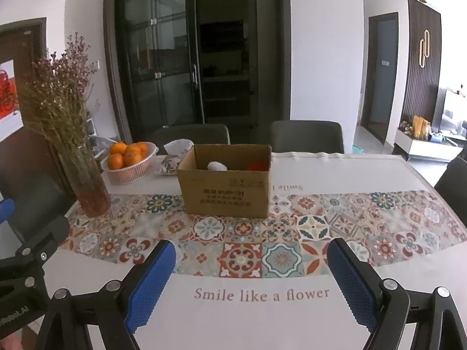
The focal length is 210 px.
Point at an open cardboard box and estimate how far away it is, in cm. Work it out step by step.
Pixel: (225, 192)
Opposite edges: (177, 177), (269, 181)
Span in pixels = √((269 - 177)² + (181 - 177)²) = 92 px
Physical span ≈ 23.2 cm
Depth = focal length · physical span / span in pixels = 210 · 23.2 / 92 = 53.0 cm
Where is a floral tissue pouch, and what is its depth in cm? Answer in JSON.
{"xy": [172, 159], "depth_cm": 75.4}
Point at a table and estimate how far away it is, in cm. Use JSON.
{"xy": [247, 341], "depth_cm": 30.0}
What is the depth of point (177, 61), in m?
1.470
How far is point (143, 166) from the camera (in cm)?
74.7
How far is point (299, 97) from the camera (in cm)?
152.8
